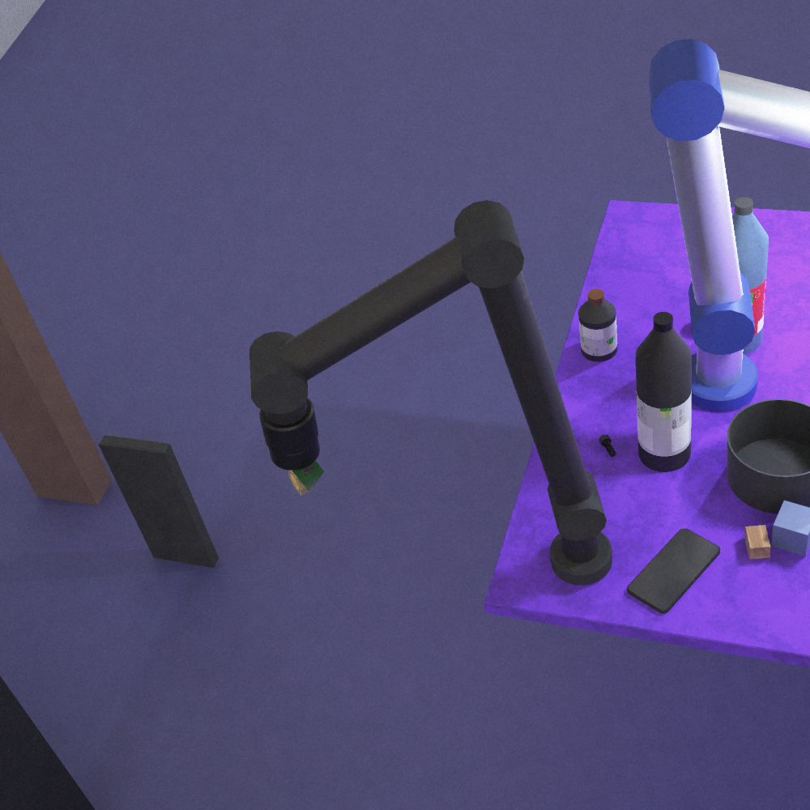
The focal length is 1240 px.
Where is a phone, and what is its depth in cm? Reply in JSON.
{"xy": [673, 570], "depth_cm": 195.2}
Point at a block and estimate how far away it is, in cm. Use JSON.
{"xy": [792, 528], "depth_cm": 191.7}
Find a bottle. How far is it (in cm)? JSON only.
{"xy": [663, 397], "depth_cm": 197.7}
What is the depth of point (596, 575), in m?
1.95
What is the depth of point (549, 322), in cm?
375.9
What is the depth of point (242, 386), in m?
3.77
